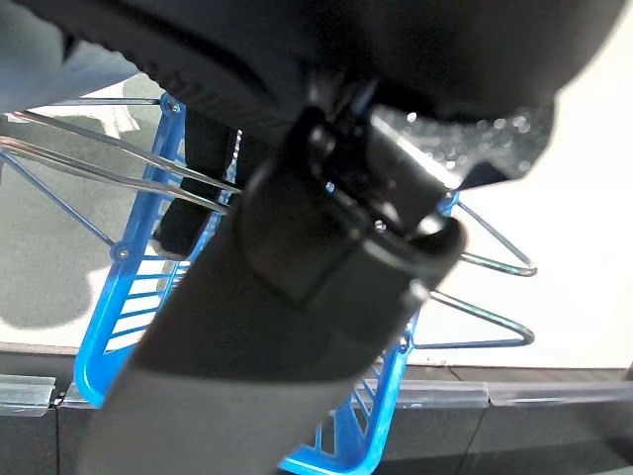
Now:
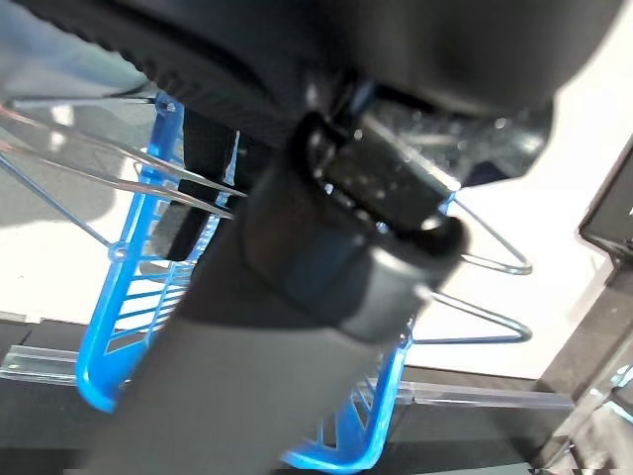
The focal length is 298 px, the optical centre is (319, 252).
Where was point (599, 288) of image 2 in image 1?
out of view
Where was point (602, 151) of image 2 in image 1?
out of view
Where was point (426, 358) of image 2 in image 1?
[492, 354]
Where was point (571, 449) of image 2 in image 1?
out of view
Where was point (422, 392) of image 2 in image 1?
[495, 390]
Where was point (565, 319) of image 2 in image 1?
out of view
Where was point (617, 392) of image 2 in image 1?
out of view
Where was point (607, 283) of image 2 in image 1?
out of view
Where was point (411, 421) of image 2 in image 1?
[487, 424]
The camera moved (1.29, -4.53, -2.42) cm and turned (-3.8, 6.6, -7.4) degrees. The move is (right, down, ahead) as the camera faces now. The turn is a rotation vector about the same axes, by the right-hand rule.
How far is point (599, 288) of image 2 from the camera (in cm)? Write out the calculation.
Match in image 1: out of view, so can't triangulate
Depth ≈ 106.4 cm
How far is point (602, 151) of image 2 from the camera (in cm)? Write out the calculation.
Match in image 1: out of view, so can't triangulate
Depth ≈ 79.7 cm
